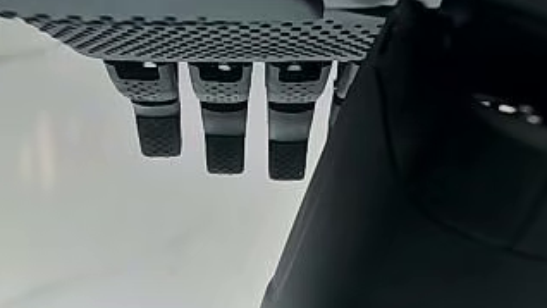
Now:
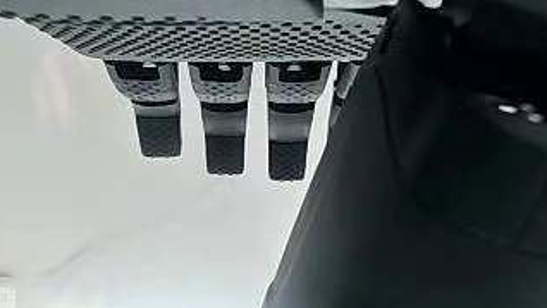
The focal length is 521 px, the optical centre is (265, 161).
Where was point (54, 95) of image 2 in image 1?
[44, 148]
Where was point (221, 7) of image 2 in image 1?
on the gripper
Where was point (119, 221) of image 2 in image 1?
[78, 268]
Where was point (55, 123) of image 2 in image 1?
[41, 171]
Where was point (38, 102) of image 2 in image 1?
[30, 152]
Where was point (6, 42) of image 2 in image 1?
[15, 99]
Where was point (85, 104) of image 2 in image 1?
[69, 159]
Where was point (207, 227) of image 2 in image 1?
[156, 288]
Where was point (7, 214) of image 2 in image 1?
out of view
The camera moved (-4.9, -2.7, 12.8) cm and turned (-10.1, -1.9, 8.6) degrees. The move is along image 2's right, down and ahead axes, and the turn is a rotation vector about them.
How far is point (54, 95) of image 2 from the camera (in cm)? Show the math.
Match in image 1: (44, 148)
Lens distortion: small
Without the rotation = (44, 148) rotated by (10.1, 1.9, -8.6) degrees = (55, 88)
Shift in y = 88 - 95 = -7 px, too small to triangulate
Depth ~ 70.0 cm
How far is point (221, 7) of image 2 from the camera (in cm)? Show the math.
Match in image 1: it moves with the camera, so can't triangulate
Depth ~ 6.8 cm
